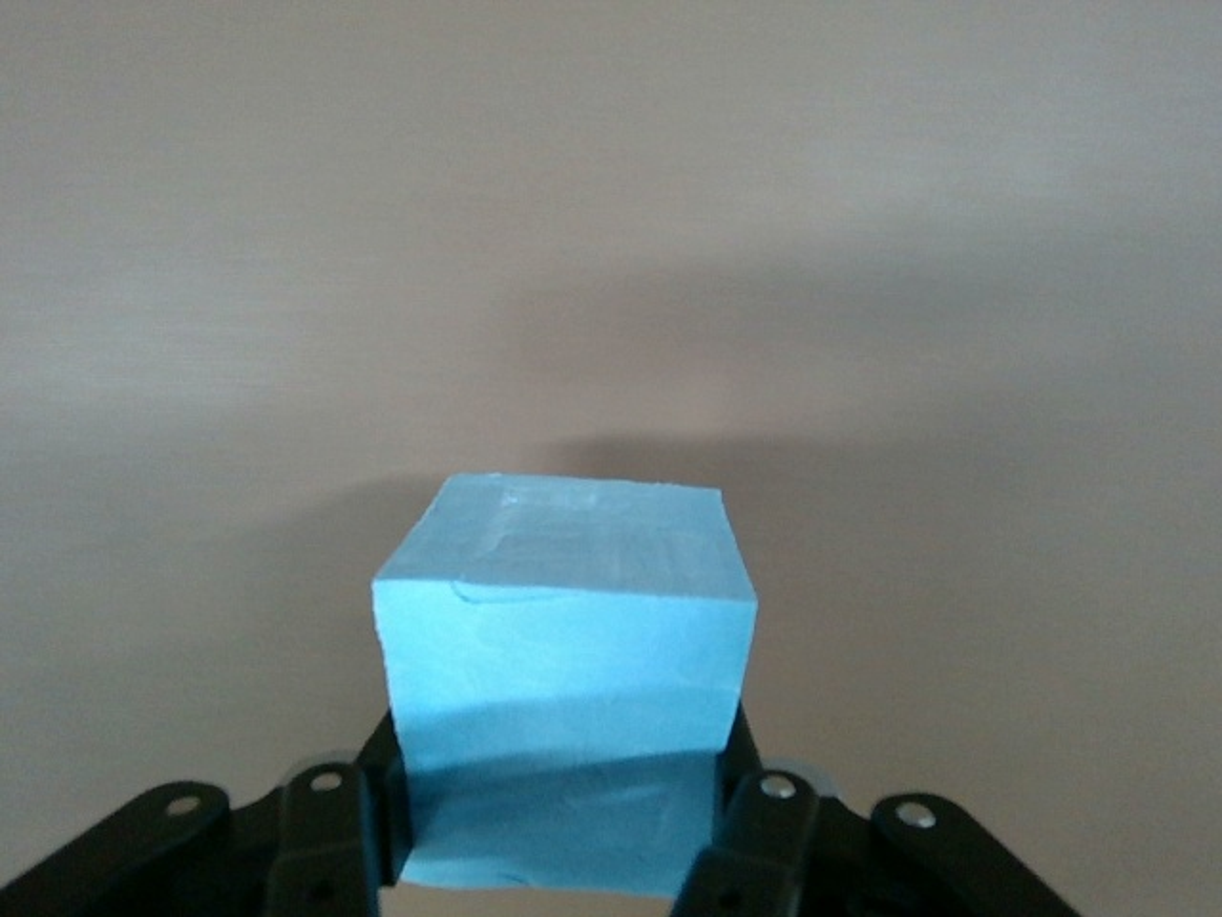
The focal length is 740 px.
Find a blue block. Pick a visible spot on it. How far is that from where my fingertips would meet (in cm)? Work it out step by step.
Where the fingertips would meet: pixel (570, 746), depth: about 16.4 cm
Blue block: pixel (566, 619), depth: about 11.2 cm
Forward = object depth - fingertip depth = 11.2 - 16.4 = -5.2 cm
Right of the fingertips: about 0.3 cm
Down from the fingertips: about -3.9 cm
Distance = sqrt(forward^2 + right^2 + down^2) = sqrt((-5.2)^2 + 0.3^2 + (-3.9)^2) = 6.5 cm
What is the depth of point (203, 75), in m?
0.195
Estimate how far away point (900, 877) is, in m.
0.101
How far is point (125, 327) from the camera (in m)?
0.204
